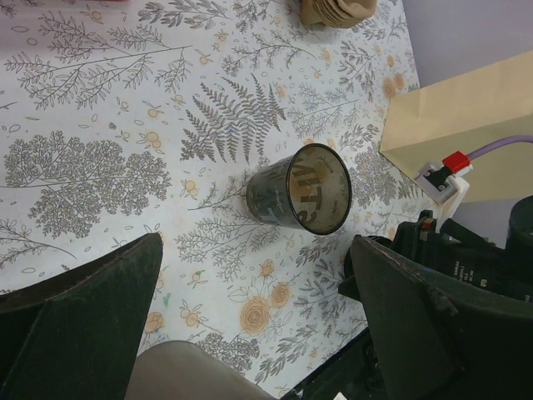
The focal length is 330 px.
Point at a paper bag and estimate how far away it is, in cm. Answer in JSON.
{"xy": [478, 107], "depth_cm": 43.3}
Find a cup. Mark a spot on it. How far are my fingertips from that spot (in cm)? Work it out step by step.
Where the fingertips would meet: pixel (257, 242), depth ≈ 14.9 cm
Cup: pixel (302, 192), depth ≈ 38.6 cm
Forward = object depth − fingertip depth = 38.6 − 14.9 = 23.7 cm
Right of the fingertips ≈ 5.2 cm
Down from the fingertips ≈ -3.1 cm
Total distance = √(forward² + right² + down²) = √(23.7² + 5.2² + (-3.1)²) = 24.5 cm
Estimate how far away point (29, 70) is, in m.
0.262
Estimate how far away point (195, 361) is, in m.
0.269
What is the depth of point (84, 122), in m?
0.283
